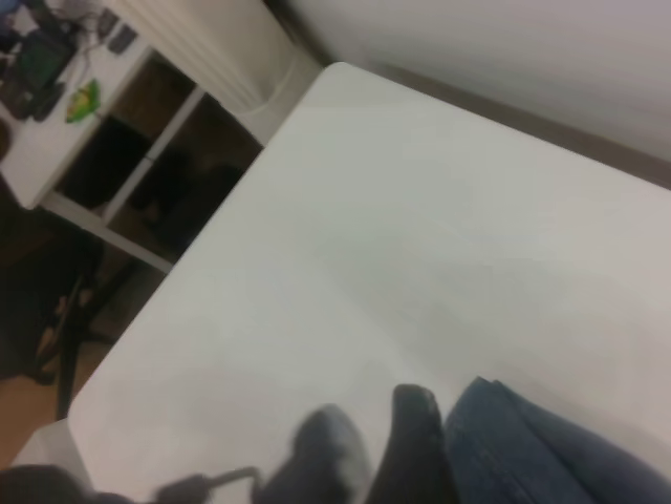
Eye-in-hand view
<question>So which is further, the point at (646,294) or the point at (142,179)? Answer in JSON.</question>
<answer>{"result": "point at (142,179)"}</answer>
<question>So which is further, the point at (222,212) or the point at (564,280)? Answer in JSON.</question>
<answer>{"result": "point at (222,212)"}</answer>
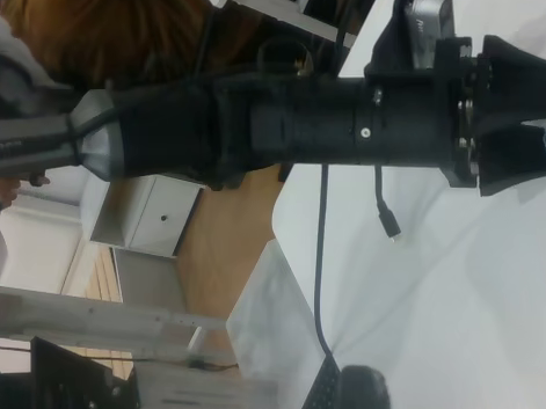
<question>So which is further, the point at (435,404) or the point at (184,407)? Answer in JSON.</question>
<answer>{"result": "point at (184,407)"}</answer>
<question>So which is further, the point at (157,316) or the point at (29,236)? Answer in JSON.</question>
<answer>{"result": "point at (29,236)"}</answer>
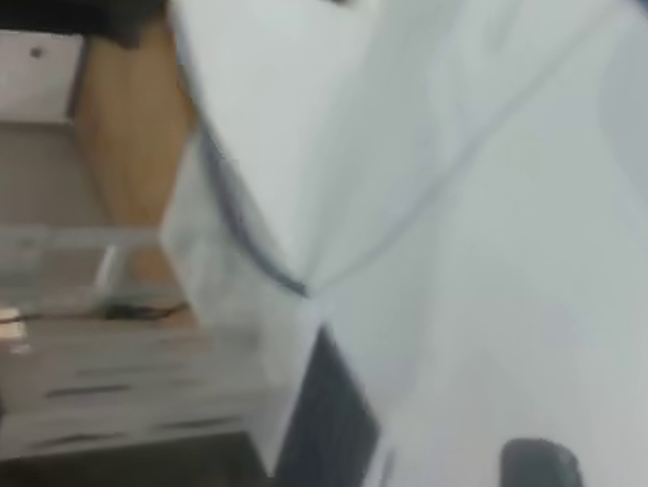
<question>So which is further, the point at (378,281) or the point at (588,163)? Answer in JSON.</question>
<answer>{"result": "point at (378,281)"}</answer>
<question>So which is further, the point at (594,38) or the point at (183,61)? Answer in JSON.</question>
<answer>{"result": "point at (183,61)"}</answer>
